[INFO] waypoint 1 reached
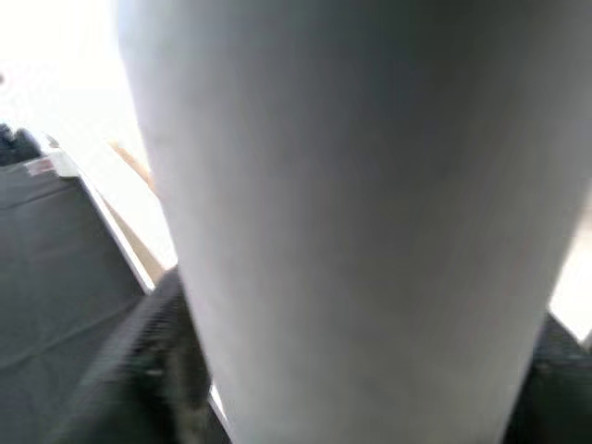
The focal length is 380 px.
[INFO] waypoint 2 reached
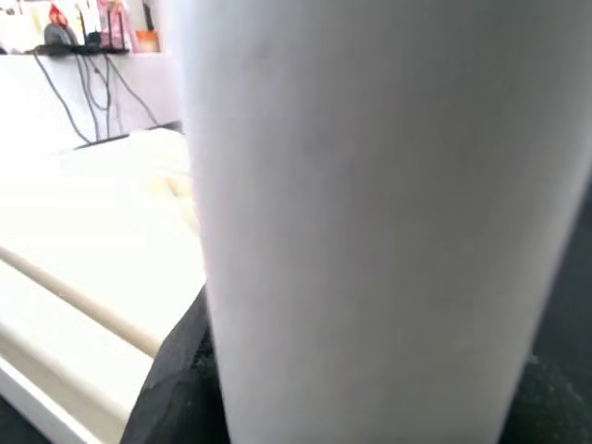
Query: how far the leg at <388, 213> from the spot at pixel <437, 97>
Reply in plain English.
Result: My estimate is 1.4 centimetres.
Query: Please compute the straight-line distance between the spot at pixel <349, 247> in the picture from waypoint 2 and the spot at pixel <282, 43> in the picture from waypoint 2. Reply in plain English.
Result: I'd say 2.6 centimetres.
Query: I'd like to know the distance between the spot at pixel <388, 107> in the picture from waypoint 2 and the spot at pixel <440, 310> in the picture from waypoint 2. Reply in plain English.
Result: About 2.9 centimetres, straight-line.
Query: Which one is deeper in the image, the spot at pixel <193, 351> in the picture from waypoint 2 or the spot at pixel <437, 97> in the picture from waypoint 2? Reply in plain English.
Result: The spot at pixel <193, 351> in the picture from waypoint 2 is the farther one.
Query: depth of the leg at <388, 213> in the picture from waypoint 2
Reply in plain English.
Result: 4.6 centimetres from the camera.
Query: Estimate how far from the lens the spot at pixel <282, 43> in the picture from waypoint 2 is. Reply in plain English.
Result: Around 4.1 centimetres.
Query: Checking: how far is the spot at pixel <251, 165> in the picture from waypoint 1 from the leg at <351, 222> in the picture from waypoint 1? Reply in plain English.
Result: My estimate is 1.4 centimetres.
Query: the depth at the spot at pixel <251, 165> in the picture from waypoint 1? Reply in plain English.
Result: 4.6 centimetres, roughly.
